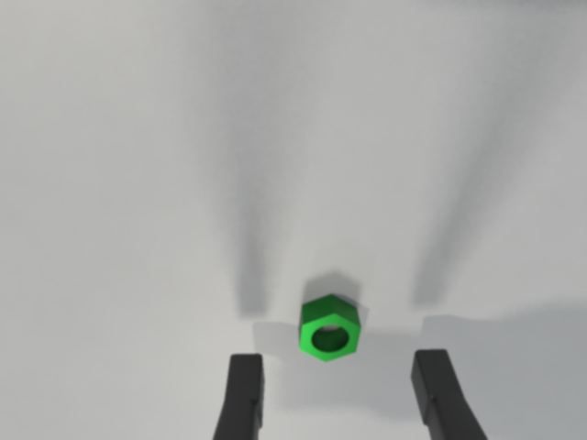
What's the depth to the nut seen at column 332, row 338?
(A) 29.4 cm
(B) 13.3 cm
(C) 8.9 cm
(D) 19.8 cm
B
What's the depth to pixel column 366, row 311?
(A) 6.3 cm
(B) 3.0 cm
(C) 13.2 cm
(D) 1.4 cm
C
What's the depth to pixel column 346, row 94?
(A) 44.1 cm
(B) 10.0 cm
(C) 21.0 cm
B
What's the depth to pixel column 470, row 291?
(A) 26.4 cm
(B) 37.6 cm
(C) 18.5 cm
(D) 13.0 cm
D
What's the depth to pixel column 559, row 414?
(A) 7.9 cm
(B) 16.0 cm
B
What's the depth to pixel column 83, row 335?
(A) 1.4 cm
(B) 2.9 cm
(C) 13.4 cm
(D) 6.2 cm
C
